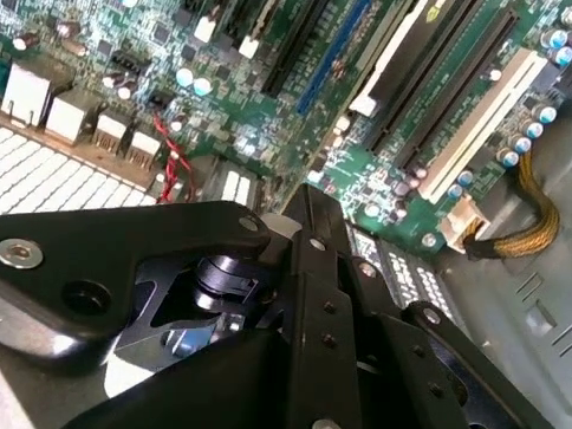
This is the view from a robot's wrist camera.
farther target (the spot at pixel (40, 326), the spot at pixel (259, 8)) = the spot at pixel (259, 8)
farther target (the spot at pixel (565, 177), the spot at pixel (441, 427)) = the spot at pixel (565, 177)
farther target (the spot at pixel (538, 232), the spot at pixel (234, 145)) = the spot at pixel (234, 145)
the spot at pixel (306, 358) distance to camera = 0.07 m
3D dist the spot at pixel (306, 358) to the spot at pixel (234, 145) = 0.19 m
